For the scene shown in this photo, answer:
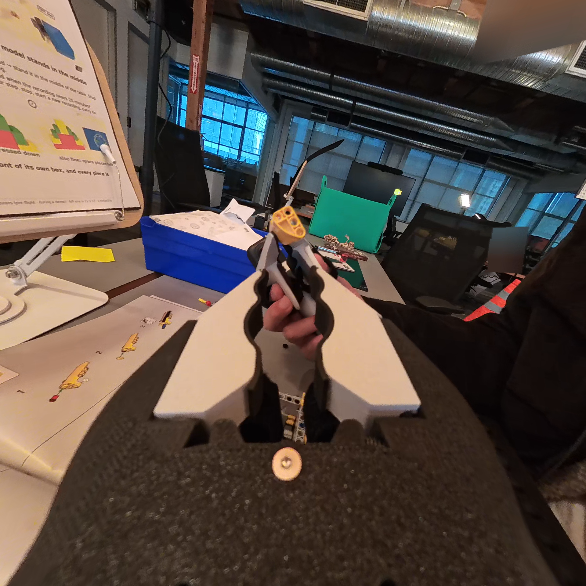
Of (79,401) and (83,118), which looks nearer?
(79,401)

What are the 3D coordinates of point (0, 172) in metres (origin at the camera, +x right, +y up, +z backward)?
(-0.258, 0.106, -0.216)

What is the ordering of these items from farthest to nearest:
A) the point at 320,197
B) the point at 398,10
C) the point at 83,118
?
the point at 398,10 → the point at 320,197 → the point at 83,118

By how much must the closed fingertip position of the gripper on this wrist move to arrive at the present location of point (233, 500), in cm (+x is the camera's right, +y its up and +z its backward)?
(-1.1, -5.2, 10.8)

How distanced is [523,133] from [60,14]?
6238 millimetres

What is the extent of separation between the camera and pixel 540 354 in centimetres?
26.8

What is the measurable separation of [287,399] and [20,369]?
0.788ft

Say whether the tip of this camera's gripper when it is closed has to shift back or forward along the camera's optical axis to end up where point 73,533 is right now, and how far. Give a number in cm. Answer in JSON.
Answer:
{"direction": "back", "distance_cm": 10.9}

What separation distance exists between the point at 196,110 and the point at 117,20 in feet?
5.143

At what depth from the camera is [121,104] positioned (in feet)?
12.833

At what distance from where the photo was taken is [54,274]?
39.8 cm

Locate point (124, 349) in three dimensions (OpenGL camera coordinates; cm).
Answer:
(-19.9, -6.7, -29.1)

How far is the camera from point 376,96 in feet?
14.701

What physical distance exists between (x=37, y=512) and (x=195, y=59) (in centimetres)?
494.0

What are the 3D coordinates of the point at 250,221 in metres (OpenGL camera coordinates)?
(-0.212, 0.352, -1.213)

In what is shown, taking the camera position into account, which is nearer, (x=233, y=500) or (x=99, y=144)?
(x=233, y=500)

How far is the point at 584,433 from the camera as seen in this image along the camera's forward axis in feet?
0.729

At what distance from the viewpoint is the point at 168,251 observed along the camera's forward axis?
1.541ft

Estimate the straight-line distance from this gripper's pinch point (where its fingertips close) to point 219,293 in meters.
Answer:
0.367

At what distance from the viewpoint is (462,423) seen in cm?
6.1

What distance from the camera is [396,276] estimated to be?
1.281 meters

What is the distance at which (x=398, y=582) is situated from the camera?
0.121 ft

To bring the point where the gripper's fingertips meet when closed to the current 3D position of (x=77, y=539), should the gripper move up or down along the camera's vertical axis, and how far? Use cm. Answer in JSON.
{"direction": "down", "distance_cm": 5.7}

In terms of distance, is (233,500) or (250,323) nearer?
(233,500)

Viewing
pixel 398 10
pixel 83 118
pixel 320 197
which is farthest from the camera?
pixel 398 10

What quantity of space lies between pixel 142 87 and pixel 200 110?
151.7 cm

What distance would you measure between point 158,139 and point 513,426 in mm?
1452
